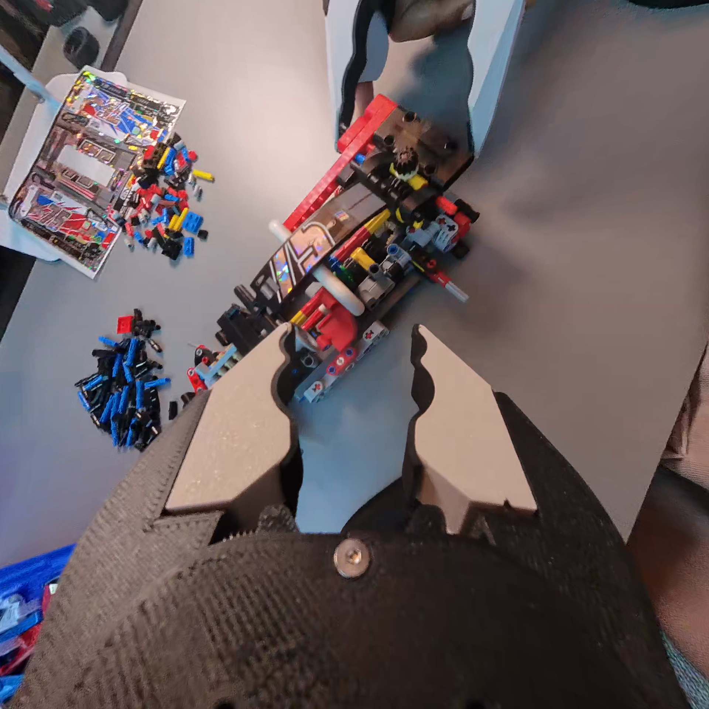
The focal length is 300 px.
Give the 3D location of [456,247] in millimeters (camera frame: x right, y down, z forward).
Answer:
(66, -69, 192)

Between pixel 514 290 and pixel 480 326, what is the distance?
0.097 feet

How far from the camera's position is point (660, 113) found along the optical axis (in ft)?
0.565

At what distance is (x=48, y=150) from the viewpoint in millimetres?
337

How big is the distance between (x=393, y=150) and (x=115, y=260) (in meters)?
0.297

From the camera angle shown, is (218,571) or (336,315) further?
(336,315)

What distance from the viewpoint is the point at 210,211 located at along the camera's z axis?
0.271m

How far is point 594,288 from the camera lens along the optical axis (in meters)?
0.171

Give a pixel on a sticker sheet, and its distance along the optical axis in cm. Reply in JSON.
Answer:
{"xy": [88, 168], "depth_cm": 32.5}

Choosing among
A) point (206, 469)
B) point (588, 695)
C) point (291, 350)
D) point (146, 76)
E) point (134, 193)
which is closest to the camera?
point (588, 695)

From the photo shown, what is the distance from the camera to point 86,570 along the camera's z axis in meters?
0.052

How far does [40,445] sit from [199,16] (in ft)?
1.543

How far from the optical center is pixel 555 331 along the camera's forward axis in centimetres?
17.4

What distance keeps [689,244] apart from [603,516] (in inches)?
7.38

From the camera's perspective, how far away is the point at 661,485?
157mm

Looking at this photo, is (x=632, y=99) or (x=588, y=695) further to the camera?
(x=632, y=99)

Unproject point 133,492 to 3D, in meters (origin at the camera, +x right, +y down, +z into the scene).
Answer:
(-0.048, 0.030, 0.064)

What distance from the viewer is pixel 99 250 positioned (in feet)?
1.008
